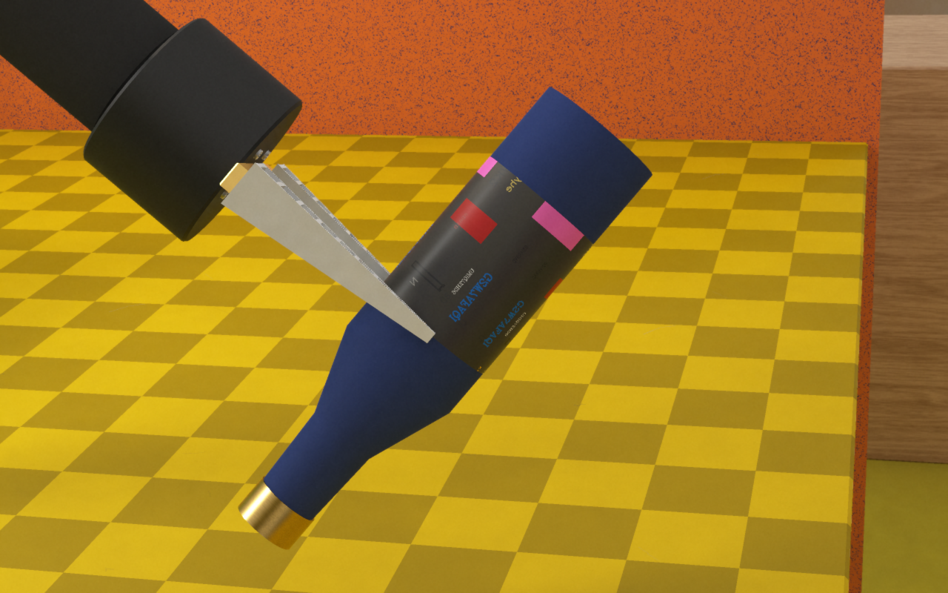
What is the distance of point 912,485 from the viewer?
250.2 cm

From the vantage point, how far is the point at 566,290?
1191mm

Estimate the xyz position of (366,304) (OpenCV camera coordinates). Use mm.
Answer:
(-47, 3, 733)

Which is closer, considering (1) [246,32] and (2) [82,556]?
(2) [82,556]

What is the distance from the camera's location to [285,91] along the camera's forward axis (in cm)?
72.0

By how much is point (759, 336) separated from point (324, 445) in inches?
17.38

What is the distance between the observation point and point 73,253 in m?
1.325

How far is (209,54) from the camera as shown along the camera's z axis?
27.64 inches

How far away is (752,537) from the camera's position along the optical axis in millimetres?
828

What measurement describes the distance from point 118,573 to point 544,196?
0.969 ft

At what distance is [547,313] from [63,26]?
20.32 inches

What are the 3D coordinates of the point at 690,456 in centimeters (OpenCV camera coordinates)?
(12.0, 8.8, 92.1)

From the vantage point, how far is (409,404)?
717mm

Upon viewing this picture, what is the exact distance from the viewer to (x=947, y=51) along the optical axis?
8.089 ft

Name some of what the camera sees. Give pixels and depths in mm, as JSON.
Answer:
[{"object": "bottle", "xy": [459, 299], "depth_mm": 709}]

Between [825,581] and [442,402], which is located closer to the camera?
[442,402]

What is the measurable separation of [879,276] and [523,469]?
5.518 feet
